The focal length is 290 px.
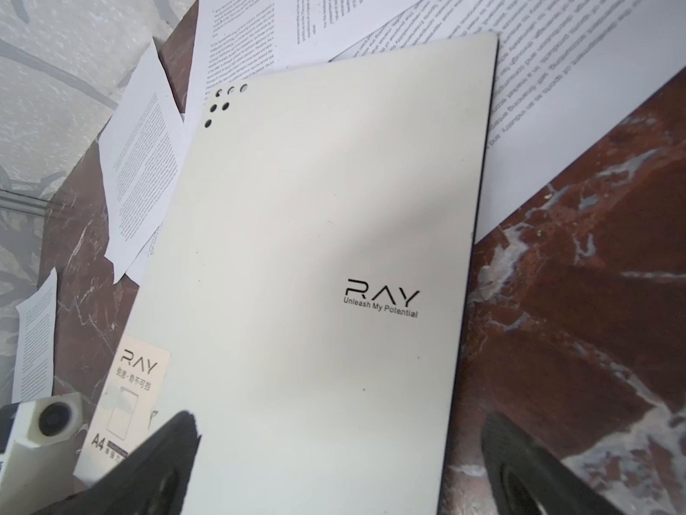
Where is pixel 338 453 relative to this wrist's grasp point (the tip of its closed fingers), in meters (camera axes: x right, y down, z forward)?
(0.001, 0.050, 0.065)

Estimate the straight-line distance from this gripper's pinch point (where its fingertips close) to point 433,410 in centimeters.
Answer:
7.5

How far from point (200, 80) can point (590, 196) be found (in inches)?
15.60

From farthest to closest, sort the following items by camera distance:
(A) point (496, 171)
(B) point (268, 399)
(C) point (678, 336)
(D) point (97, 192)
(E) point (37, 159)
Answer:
1. (E) point (37, 159)
2. (D) point (97, 192)
3. (B) point (268, 399)
4. (A) point (496, 171)
5. (C) point (678, 336)

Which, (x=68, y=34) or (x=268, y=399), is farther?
(x=68, y=34)

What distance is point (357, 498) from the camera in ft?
0.493

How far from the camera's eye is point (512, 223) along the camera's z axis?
15.3 centimetres

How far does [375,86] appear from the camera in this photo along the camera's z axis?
0.206 metres

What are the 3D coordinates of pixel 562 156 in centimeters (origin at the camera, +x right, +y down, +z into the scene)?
(10.8, -4.6, 14.6)

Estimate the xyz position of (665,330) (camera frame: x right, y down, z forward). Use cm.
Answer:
(12.8, 2.7, 11.9)

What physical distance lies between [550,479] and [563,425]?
8.5 centimetres

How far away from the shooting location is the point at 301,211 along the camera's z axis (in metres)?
0.208

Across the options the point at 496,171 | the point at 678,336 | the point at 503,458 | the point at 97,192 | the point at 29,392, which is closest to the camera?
the point at 503,458

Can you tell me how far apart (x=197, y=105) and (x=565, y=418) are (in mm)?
420

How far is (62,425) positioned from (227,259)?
174mm

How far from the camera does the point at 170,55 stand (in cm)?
40.8

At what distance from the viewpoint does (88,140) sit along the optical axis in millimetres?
584

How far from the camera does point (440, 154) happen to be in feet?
0.569

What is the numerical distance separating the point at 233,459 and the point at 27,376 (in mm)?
672

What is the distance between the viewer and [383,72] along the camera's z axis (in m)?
0.205

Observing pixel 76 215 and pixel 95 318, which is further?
pixel 76 215

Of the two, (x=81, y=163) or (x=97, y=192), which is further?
(x=81, y=163)

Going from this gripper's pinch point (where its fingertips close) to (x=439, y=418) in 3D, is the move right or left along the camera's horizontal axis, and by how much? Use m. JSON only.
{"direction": "right", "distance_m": 0.051}

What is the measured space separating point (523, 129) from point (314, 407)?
18.5 centimetres

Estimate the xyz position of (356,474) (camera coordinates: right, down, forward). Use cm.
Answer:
(0.7, 10.8, 15.3)

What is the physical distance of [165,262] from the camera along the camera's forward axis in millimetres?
265

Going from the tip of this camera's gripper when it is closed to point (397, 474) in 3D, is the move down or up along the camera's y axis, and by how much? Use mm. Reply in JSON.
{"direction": "down", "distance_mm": 51}
